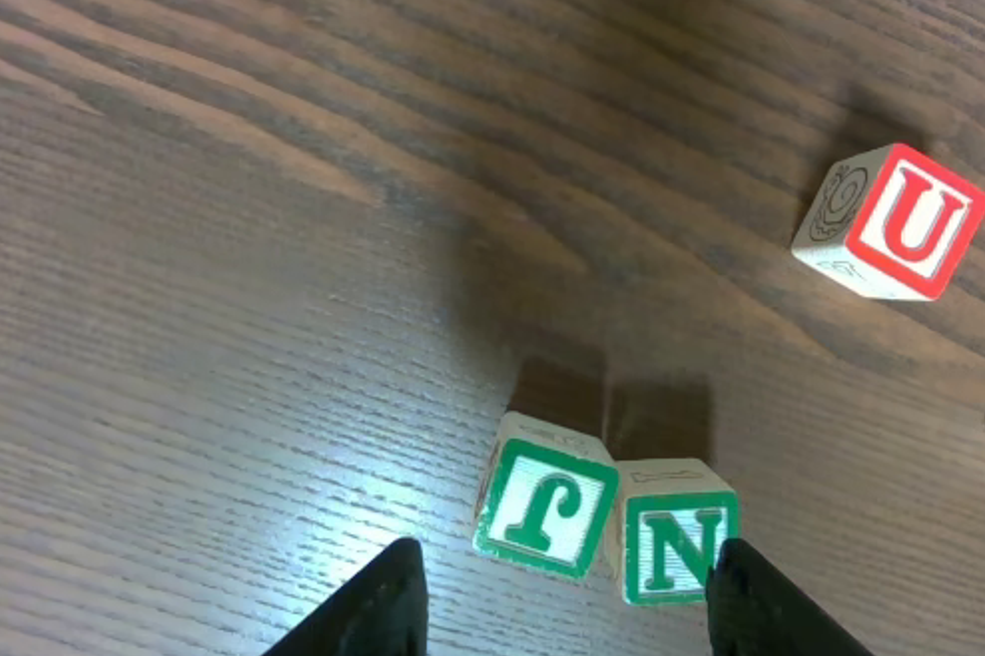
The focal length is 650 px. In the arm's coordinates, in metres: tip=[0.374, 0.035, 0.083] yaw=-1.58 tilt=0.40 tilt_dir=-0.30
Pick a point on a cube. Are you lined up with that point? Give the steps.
Cube: at (547, 493)
Where the gripper would land: (526, 469)
Gap right in the picture ~ 0.005 m
Gap up in the picture ~ -0.006 m
Picture right, in the arm's axes = (cos(yaw), sin(yaw)) = (cos(-1.58), sin(-1.58)) = (-0.009, -1.000)
Picture up, in the arm's axes = (-sin(yaw), cos(yaw)) = (1.000, -0.009)
Move = gap right * picture right + gap up * picture up = 0.005 * (-0.009, -1.000) + (-0.006) * (1.000, -0.009) = (-0.006, -0.005) m
New position = tip + move = (0.374, 0.035) + (-0.006, -0.005) = (0.368, 0.030) m
Length of the move = sqrt((-0.006)**2 + (-0.005)**2) = 0.008 m
Lined up (within 0.02 m)? 0.008 < 0.02, so yes
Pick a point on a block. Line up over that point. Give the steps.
Block: at (892, 220)
Where the gripper would land: (526, 469)
Gap right in the picture ~ 0.090 m
Gap up in the picture ~ 0.061 m
Picture right, in the arm's axes = (cos(yaw), sin(yaw)) = (cos(-1.58), sin(-1.58)) = (-0.009, -1.000)
Picture up, in the arm's axes = (-sin(yaw), cos(yaw)) = (1.000, -0.009)
Move = gap right * picture right + gap up * picture up = 0.090 * (-0.009, -1.000) + 0.061 * (1.000, -0.009) = (0.060, -0.091) m
New position = tip + move = (0.374, 0.035) + (0.060, -0.091) = (0.434, -0.056) m
Length of the move = sqrt(0.060**2 + (-0.091)**2) = 0.109 m
Lined up already (within 0.02 m)? 0.109 >= 0.02, so no
